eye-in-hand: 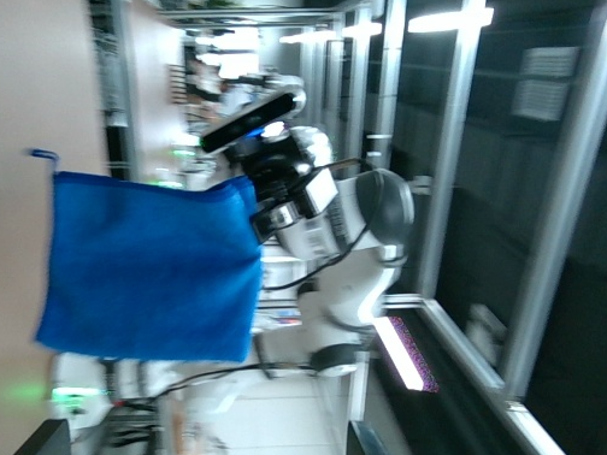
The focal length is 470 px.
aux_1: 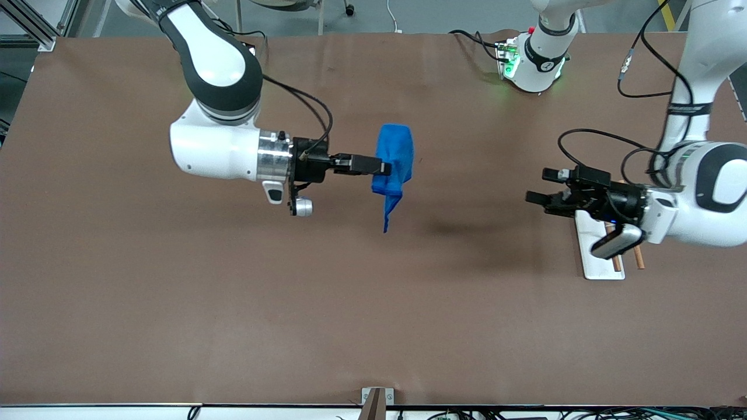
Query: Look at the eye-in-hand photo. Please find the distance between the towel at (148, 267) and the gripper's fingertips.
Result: 9 inches
